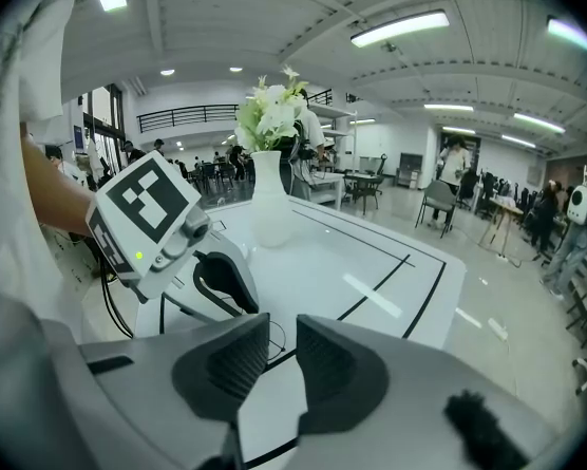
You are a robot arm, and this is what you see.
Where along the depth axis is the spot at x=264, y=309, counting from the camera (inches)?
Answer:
8.4 inches.
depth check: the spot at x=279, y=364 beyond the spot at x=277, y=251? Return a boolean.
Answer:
False
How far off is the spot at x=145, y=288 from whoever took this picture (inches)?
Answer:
3.8 inches.
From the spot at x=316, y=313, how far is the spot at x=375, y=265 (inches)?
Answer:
6.3 inches.
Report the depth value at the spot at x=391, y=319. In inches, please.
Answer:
7.2 inches.
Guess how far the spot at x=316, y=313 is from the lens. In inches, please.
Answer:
8.2 inches.
